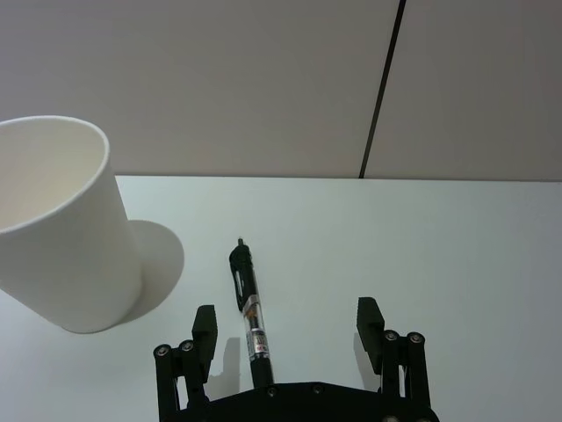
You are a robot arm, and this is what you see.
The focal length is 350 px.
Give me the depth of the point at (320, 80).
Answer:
25.9 cm
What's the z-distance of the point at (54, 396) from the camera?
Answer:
20.5 cm
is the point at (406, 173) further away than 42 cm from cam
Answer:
Nope
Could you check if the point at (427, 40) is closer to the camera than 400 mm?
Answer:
Yep
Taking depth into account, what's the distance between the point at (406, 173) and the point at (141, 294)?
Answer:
25.0 cm
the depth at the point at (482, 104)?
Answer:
26.8 cm
